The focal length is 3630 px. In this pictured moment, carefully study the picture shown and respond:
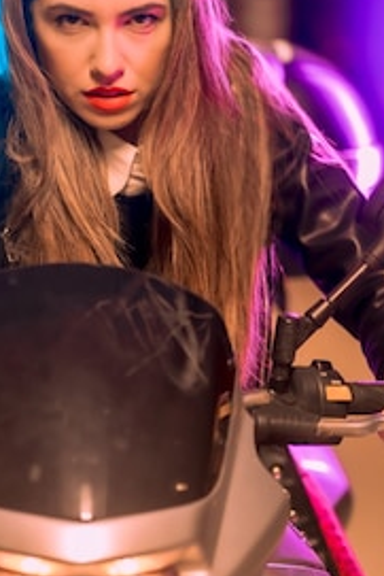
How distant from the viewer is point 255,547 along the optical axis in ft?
8.97

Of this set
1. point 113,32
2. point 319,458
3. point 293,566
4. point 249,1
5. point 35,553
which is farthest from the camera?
point 249,1

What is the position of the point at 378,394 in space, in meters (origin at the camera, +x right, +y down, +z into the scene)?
(0.17, 0.09, 3.22)

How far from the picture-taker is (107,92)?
3.88m

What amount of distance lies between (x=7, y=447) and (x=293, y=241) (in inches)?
62.3

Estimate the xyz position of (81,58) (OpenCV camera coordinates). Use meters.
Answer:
(-0.12, -0.25, 3.89)

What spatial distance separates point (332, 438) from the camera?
311cm

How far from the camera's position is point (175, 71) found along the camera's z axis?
3.96m

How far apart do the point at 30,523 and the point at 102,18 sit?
4.57 feet

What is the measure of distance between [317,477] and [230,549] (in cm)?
183

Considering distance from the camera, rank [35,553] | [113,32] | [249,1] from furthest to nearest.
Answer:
1. [249,1]
2. [113,32]
3. [35,553]

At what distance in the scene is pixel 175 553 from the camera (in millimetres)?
2604

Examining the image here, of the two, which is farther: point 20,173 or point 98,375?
point 20,173

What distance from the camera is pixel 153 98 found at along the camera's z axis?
4.00m

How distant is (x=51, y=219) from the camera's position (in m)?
3.92

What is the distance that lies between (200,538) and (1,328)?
0.28m

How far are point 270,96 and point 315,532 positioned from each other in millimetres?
680

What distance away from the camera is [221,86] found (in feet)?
13.2

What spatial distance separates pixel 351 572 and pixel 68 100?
0.69 metres

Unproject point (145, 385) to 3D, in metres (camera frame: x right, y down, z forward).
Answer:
(-0.04, 0.07, 2.74)

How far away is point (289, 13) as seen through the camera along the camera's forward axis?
41.9 m

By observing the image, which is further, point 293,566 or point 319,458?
point 319,458

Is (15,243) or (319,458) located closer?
(15,243)
